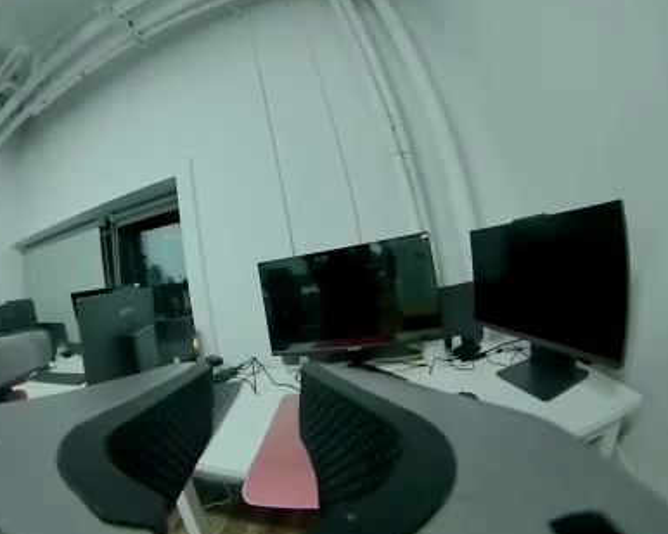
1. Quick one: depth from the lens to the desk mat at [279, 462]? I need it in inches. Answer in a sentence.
The distance from the camera to the desk mat at [279, 462] is 20.8 in.
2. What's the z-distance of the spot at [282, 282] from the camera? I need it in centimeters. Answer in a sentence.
From the viewpoint of this photo, the spot at [282, 282] is 96.6 cm away.
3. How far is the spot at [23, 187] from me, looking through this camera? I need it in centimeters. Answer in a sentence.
The depth of the spot at [23, 187] is 127.1 cm.
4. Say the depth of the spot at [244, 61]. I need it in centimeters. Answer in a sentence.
The depth of the spot at [244, 61] is 116.7 cm.
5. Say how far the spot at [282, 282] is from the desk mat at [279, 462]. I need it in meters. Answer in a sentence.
The straight-line distance between the spot at [282, 282] and the desk mat at [279, 462] is 0.592 m.
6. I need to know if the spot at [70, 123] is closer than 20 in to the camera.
no
